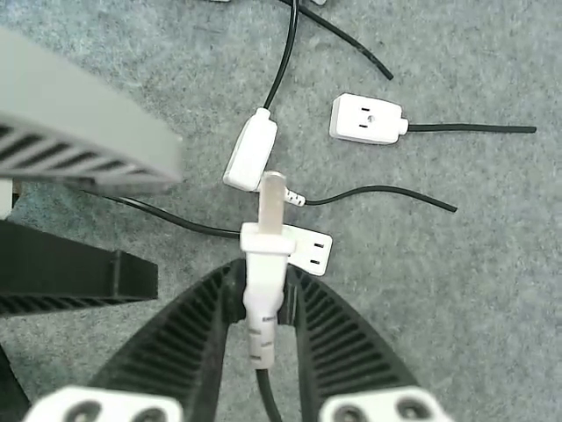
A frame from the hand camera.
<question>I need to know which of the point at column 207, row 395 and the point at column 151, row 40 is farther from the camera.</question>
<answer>The point at column 151, row 40.</answer>
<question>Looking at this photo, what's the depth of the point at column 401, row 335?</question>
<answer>Roughly 0.319 m.</answer>
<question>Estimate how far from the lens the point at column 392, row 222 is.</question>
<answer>I'd say 0.316 m.</answer>
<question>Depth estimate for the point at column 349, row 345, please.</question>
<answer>0.089 m or so.</answer>
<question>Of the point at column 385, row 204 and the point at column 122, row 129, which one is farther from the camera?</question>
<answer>the point at column 385, row 204</answer>
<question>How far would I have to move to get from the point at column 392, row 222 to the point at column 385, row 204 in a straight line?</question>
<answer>Approximately 0.016 m.</answer>
